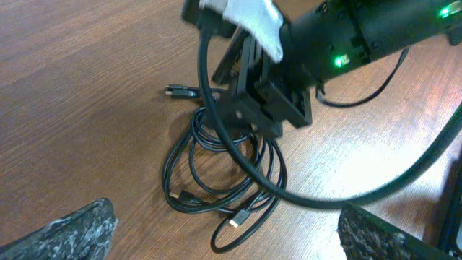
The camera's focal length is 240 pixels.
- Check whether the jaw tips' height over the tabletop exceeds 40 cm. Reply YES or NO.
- NO
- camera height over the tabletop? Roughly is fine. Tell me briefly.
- It's 31 cm up.
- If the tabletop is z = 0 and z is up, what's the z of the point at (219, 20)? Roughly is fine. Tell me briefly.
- It's 20 cm up.
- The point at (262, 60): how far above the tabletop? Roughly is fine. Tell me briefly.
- Its height is 18 cm.
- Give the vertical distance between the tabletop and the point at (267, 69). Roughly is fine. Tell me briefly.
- Its height is 19 cm.
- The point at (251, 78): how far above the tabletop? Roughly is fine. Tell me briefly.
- Its height is 17 cm.
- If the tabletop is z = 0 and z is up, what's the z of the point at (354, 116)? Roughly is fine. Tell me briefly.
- Its height is 0 cm.
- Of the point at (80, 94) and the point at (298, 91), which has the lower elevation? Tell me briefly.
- The point at (80, 94) is lower.
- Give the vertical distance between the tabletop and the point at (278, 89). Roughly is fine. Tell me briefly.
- Its height is 18 cm.
